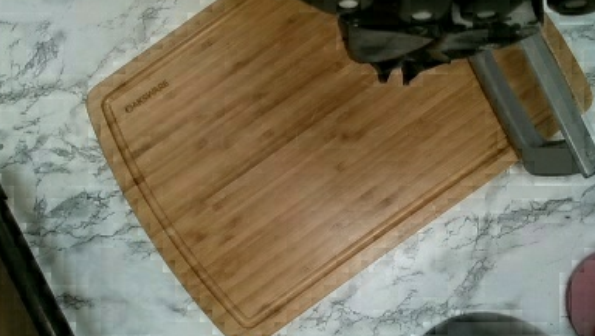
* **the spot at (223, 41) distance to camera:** 470 mm.
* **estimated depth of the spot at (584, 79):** 428 mm.
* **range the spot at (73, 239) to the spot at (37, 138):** 107 mm.
